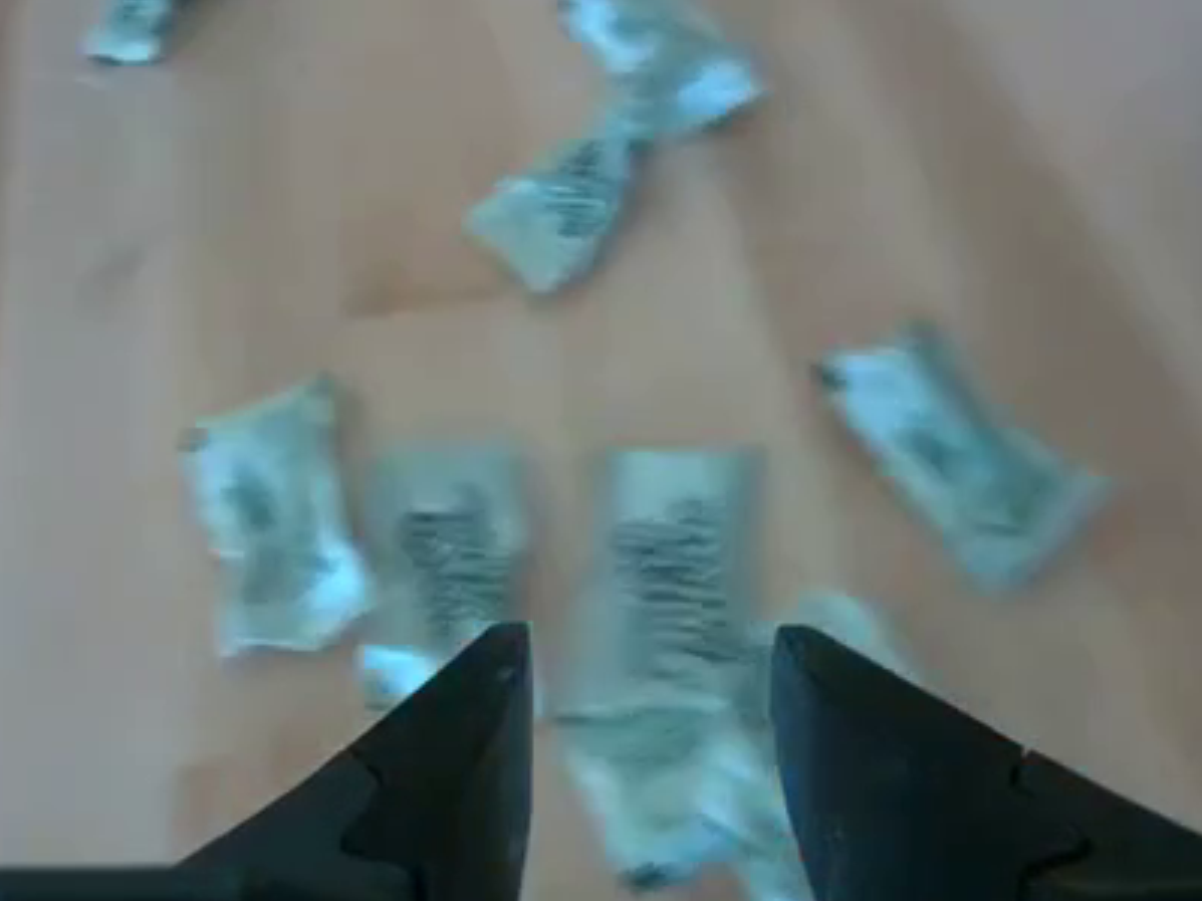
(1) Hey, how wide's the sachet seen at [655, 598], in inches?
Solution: Roughly 1.3 inches.
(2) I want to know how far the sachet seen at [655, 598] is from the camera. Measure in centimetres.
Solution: Roughly 18.4 centimetres.
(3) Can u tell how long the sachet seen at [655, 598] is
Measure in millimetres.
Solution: Roughly 82 millimetres.
